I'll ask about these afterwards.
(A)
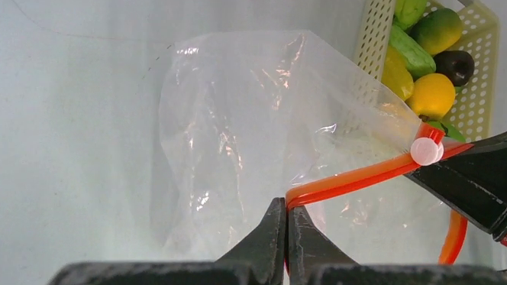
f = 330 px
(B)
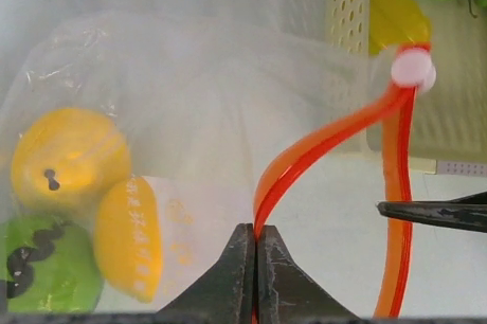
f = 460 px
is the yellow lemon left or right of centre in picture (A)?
Right.
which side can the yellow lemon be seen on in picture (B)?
Left.
